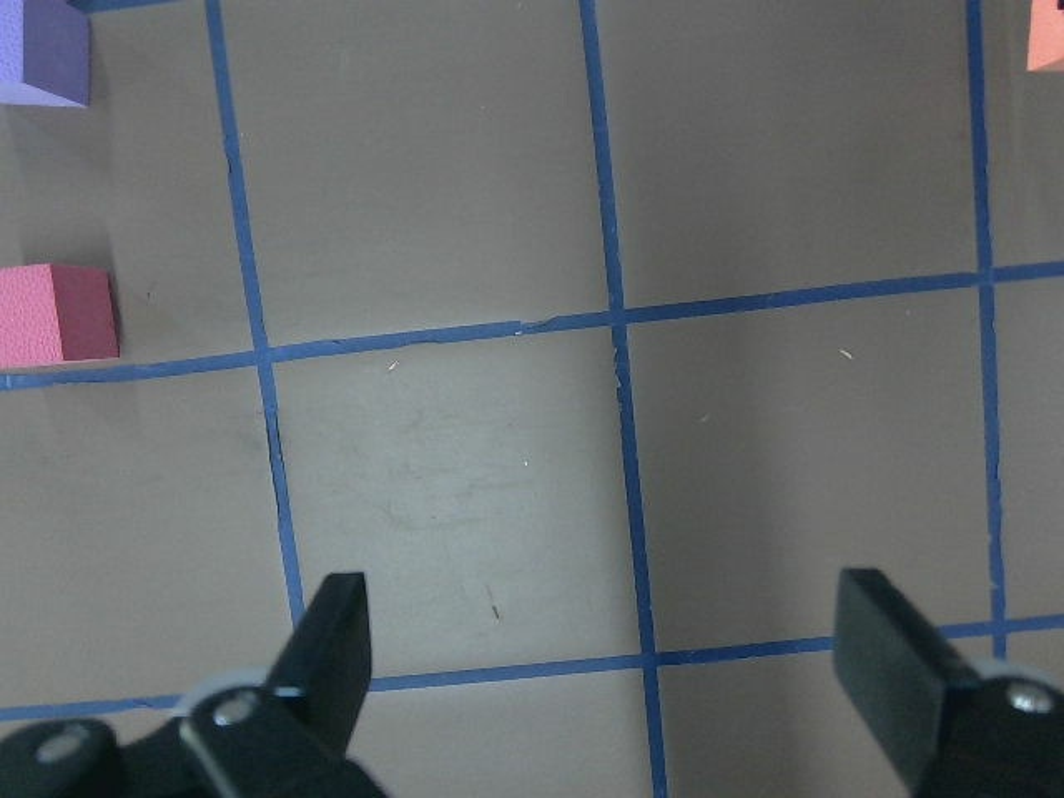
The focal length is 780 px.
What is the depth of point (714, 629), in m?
0.54
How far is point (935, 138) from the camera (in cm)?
49.6
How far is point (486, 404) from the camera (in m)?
0.52
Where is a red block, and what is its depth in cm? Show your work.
Location: (57, 315)
Endpoints: (59, 265), (59, 363)
Span in the image = 363 - 265 = 98 px
Physical span ≈ 6.0 cm
Depth = focal length · physical span / span in the image = 780 · 6.0 / 98 = 47.8 cm
